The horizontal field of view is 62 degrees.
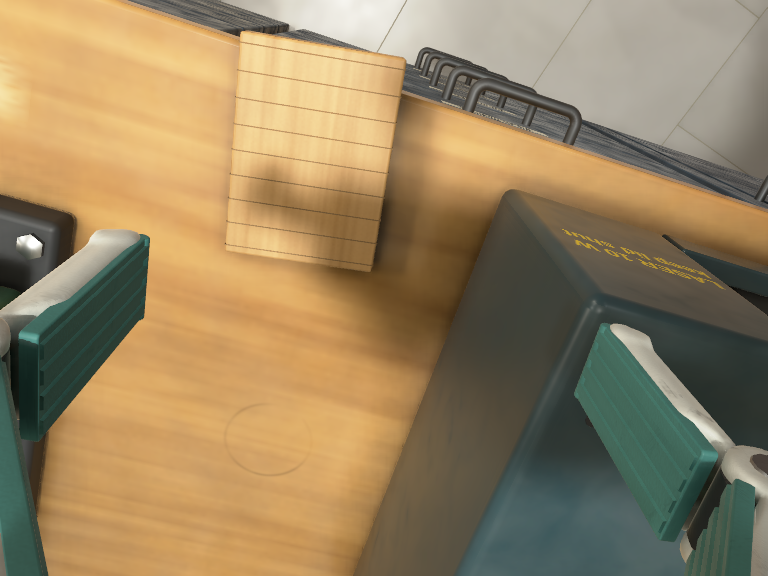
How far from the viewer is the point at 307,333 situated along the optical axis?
0.475 m

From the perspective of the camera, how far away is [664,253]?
38.3 centimetres

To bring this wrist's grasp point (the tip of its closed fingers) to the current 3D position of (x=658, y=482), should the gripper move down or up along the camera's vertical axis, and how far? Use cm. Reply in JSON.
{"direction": "down", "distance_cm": 3.1}

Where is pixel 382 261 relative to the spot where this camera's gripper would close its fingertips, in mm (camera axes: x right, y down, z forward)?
(1, -30, 282)

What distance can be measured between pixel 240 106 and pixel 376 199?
4.02 inches

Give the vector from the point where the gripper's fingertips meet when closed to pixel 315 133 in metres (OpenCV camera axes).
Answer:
(-0.040, -0.108, 0.228)

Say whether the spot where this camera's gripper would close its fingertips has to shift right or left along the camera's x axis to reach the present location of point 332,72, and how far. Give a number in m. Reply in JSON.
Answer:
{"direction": "left", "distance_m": 0.029}

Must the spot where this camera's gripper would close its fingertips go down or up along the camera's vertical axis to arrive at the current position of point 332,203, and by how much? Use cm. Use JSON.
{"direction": "up", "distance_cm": 6.6}

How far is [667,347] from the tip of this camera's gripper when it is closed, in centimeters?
15.6

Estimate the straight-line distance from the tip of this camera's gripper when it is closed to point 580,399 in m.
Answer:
0.064

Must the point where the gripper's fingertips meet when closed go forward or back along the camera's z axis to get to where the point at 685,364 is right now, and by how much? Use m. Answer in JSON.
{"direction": "forward", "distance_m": 0.100}

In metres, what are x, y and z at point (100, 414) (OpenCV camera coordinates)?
(-0.221, 0.099, 0.498)

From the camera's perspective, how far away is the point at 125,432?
1.658 ft

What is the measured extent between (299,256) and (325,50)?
0.434ft

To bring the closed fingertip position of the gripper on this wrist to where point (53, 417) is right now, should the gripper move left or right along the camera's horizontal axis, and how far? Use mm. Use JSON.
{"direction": "left", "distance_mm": 63}

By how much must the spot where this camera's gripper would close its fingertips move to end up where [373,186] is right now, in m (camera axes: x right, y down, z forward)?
(-0.004, -0.077, 0.242)

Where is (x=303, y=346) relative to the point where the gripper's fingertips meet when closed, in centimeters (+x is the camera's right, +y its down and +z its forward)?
(-5.8, 3.3, 30.7)

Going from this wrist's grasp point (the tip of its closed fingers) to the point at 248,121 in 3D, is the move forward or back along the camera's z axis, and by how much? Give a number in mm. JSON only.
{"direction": "forward", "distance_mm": 225}

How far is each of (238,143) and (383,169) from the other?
0.093 meters

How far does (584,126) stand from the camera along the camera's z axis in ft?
3.388
